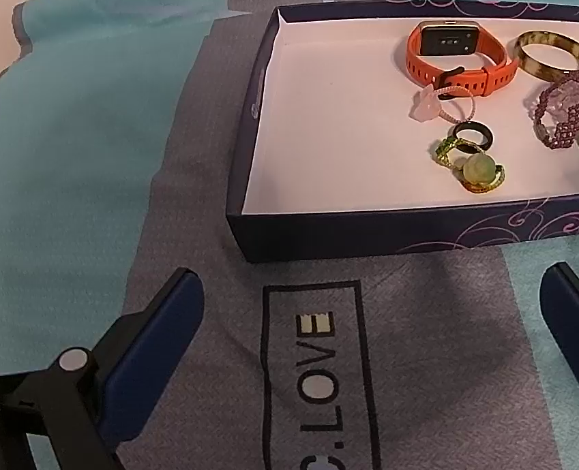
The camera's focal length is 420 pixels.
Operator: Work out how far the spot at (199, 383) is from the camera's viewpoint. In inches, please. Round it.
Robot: 6 in
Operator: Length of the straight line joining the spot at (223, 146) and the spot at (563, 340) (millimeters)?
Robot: 189 mm
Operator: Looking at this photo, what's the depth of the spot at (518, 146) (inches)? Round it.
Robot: 8 in
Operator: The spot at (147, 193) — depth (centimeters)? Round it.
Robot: 21 cm
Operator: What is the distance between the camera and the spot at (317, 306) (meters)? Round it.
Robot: 0.16 m
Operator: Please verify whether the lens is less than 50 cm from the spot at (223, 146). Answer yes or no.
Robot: yes
